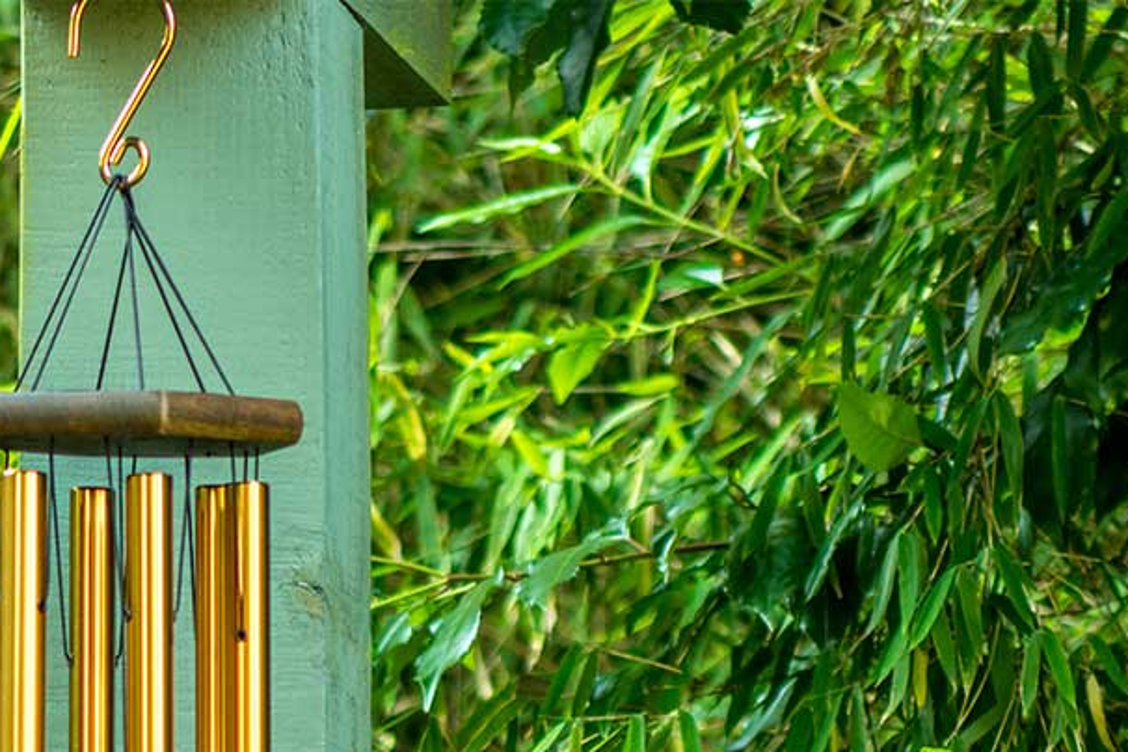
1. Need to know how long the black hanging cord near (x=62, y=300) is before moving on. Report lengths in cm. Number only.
9.8
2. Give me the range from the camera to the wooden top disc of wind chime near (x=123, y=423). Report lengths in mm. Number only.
1804
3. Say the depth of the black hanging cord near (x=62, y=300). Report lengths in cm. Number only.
196.8
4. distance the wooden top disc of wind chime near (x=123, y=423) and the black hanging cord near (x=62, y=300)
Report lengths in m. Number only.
0.188
